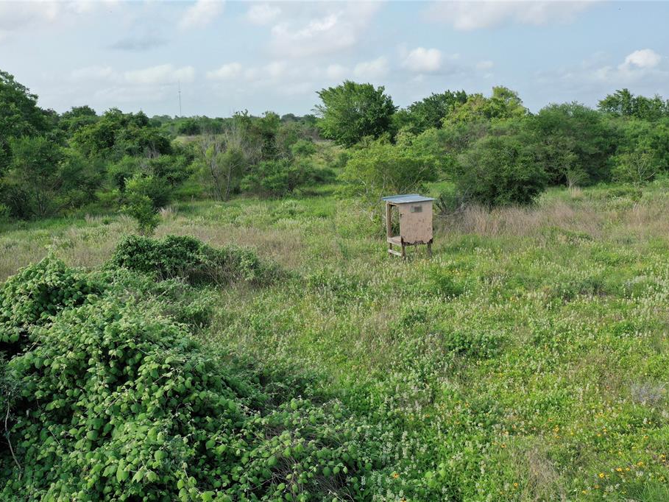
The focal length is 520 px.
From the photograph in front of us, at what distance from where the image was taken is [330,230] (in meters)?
15.1

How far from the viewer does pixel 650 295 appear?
8.31 m

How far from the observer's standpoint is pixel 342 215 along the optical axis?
690 inches

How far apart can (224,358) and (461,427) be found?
9.06ft

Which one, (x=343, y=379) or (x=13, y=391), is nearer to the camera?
(x=13, y=391)

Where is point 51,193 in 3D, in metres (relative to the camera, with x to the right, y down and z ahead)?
(-11.29, -2.31, 20.96)

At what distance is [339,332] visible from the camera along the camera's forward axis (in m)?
7.27

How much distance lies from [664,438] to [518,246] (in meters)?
7.41

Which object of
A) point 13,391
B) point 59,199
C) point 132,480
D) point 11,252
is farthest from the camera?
point 59,199

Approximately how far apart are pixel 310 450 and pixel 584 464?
2366 millimetres

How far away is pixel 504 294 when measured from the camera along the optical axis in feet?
28.8

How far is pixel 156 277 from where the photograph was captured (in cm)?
975

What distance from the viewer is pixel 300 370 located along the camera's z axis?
233 inches

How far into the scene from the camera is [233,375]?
556 centimetres

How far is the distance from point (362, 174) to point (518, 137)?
511 inches

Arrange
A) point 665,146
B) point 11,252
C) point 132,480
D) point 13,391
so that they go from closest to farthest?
1. point 132,480
2. point 13,391
3. point 11,252
4. point 665,146

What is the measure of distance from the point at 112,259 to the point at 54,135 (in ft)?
74.4

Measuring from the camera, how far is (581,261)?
10.4 meters

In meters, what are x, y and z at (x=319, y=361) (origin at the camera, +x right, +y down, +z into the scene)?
(-0.18, 1.35, 6.40)

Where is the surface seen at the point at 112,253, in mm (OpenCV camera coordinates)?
(-4678, 54, 11041)

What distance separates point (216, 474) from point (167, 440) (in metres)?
0.45

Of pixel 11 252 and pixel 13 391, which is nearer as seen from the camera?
pixel 13 391

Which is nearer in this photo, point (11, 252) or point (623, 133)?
point (11, 252)
